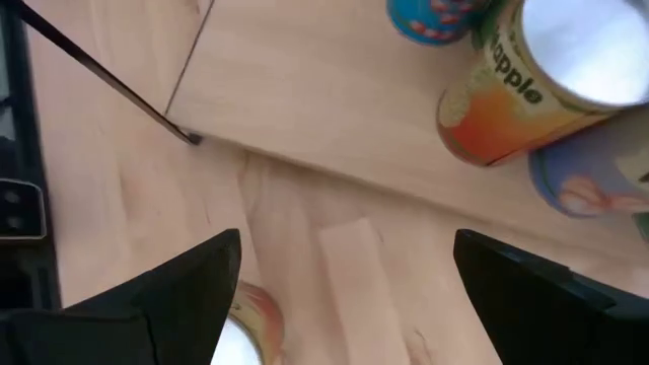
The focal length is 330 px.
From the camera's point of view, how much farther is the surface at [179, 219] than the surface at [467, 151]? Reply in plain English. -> Close to 0.040 m.
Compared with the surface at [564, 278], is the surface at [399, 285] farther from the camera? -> yes
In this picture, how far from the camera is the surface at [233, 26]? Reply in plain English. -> Around 0.236 m.
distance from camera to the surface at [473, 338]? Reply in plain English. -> The depth is 0.242 m.
